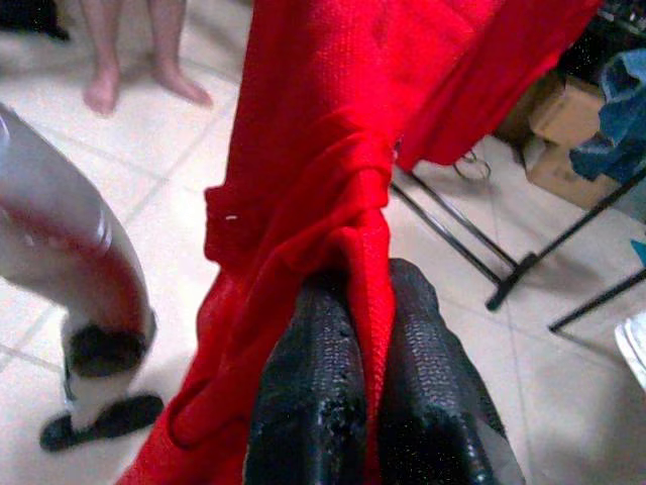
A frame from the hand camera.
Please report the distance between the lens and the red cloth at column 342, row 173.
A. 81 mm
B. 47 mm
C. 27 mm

A

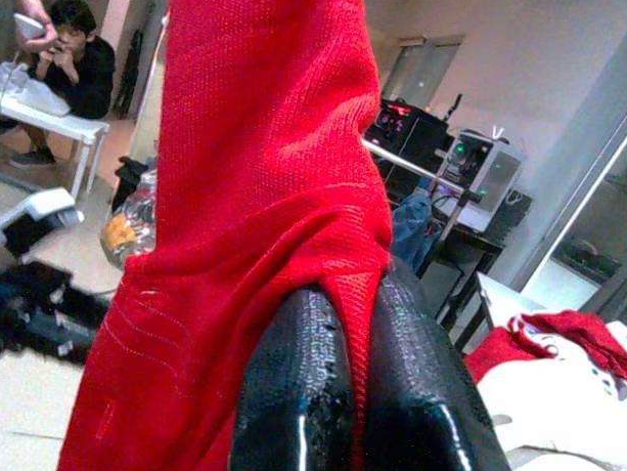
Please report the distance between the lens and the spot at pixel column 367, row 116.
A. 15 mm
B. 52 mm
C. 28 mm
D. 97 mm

D

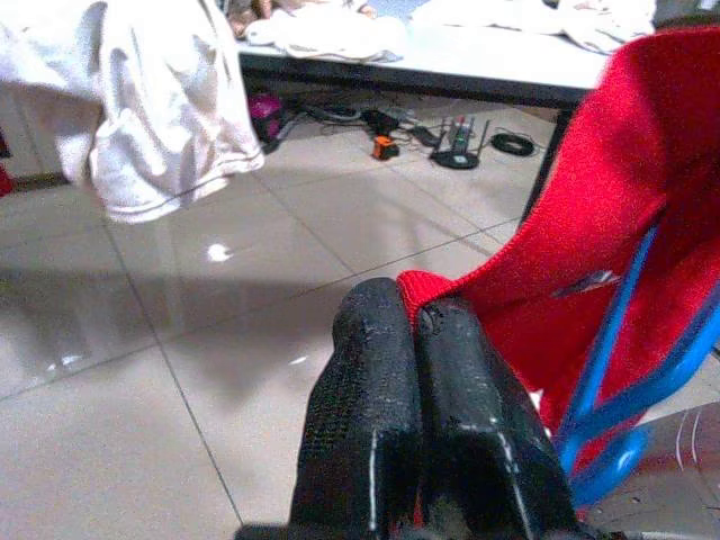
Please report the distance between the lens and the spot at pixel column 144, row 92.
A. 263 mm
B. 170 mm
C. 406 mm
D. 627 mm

C

